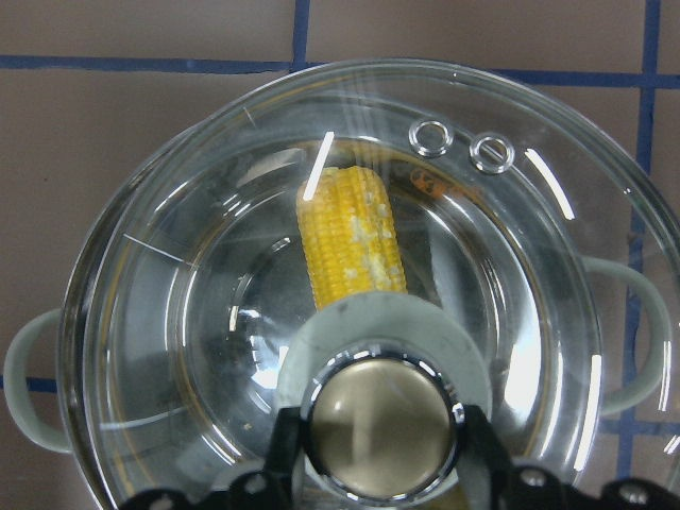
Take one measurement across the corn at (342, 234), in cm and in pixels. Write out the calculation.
Real span ≈ 4.9 cm
Endpoints: (303, 243), (392, 224)
Apparent span = √((392 − 303)² + (243 − 224)²) = 91 px
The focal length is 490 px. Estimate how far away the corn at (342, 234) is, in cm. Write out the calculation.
Depth = focal length × real span ÷ apparent span = 490 × 4.9 ÷ 91 = 26.4 cm
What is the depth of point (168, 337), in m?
0.237
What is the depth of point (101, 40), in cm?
35.6
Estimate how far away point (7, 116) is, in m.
0.361
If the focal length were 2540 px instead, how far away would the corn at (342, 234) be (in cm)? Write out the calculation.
Depth = focal length × real span ÷ apparent span = 2540 × 4.9 ÷ 91 = 136.8 cm
